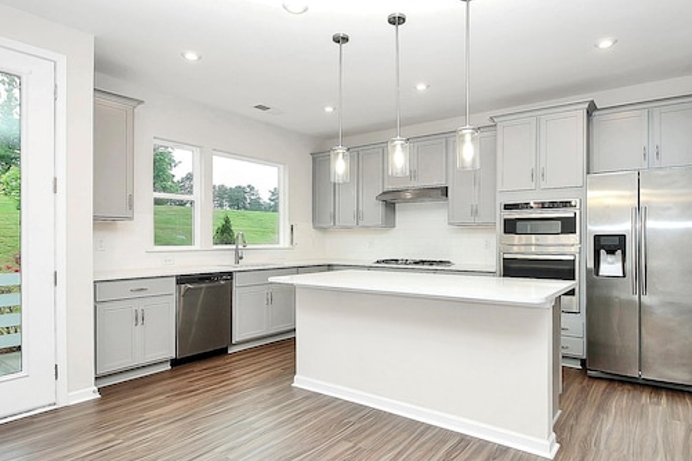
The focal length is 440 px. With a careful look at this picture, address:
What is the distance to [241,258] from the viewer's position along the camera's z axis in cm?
547

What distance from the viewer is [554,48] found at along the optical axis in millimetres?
3420

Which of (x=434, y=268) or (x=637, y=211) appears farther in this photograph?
(x=434, y=268)

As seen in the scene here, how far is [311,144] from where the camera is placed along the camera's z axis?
6574 mm

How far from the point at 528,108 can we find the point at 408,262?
224 cm

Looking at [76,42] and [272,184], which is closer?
[76,42]

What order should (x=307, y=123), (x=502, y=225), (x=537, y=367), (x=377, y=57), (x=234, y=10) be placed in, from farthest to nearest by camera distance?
(x=307, y=123) > (x=502, y=225) > (x=377, y=57) > (x=234, y=10) > (x=537, y=367)

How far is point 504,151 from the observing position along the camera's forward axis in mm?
4474

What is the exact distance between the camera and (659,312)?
3352mm

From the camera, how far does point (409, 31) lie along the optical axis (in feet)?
10.6

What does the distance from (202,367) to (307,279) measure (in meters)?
1.67

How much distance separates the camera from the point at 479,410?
104 inches

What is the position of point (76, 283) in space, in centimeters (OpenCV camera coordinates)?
(-197, 40, 334)

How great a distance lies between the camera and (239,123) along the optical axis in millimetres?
5568

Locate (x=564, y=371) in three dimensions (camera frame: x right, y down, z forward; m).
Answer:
(2.05, 1.33, 3.91)

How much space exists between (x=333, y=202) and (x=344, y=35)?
124 inches

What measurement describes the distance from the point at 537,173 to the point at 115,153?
395cm

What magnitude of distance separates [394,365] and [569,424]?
1.22 metres

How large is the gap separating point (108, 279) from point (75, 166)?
93cm

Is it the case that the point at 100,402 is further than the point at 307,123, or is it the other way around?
the point at 307,123

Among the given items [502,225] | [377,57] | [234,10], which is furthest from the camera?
[502,225]

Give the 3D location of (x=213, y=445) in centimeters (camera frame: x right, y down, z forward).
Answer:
(-78, 128, 261)

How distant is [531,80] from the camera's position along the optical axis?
4109mm
